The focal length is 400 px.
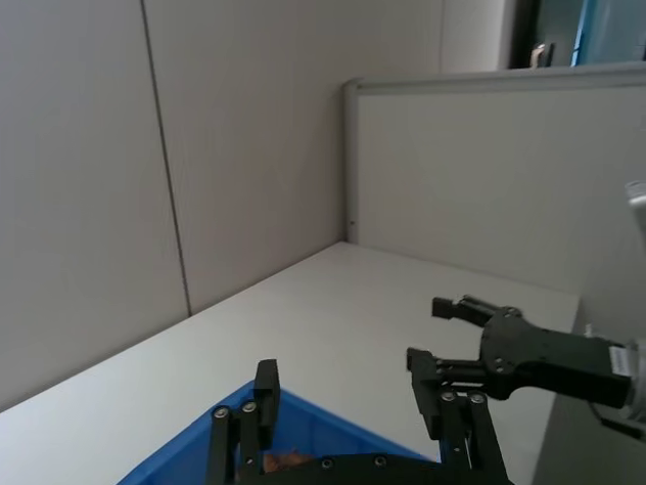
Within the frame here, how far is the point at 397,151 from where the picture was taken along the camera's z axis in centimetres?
78.7

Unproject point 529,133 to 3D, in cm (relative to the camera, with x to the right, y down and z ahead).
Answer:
(33.3, -17.5, 64.0)

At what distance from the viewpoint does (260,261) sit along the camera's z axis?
29.33 inches

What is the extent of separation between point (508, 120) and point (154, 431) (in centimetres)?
66.4

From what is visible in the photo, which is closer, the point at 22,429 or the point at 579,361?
the point at 579,361

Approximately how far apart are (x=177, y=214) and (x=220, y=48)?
0.825 ft

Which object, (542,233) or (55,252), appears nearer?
(55,252)

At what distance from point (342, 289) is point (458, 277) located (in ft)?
0.730

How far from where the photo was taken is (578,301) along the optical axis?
653mm

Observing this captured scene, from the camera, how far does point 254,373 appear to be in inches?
19.75

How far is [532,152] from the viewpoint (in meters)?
0.648

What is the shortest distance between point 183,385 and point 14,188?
283 millimetres

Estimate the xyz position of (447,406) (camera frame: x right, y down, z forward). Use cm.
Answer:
(4.8, 6.3, 15.5)

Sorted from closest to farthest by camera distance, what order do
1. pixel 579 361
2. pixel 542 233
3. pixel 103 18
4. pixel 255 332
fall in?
pixel 579 361
pixel 103 18
pixel 255 332
pixel 542 233

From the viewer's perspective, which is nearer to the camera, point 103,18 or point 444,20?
point 103,18

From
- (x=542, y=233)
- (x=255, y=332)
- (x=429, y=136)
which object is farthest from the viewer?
(x=429, y=136)

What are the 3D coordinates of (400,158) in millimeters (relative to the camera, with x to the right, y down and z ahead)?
(151, -165, 786)

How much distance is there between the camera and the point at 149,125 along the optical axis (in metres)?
0.525

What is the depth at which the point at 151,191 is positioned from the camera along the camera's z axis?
0.545 m

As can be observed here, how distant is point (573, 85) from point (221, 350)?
638mm

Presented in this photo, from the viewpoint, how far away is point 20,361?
452 mm

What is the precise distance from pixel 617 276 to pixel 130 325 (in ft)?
2.430

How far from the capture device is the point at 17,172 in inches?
16.40
